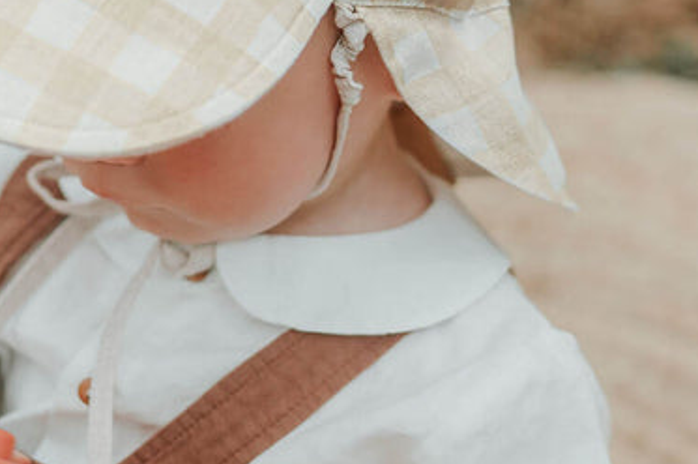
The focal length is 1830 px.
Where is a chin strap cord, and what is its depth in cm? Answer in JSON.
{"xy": [343, 83], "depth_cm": 56.3}
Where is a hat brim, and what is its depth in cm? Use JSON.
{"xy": [57, 27], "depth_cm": 52.6}
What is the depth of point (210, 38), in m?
0.522
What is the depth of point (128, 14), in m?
0.525
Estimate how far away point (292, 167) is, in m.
0.568
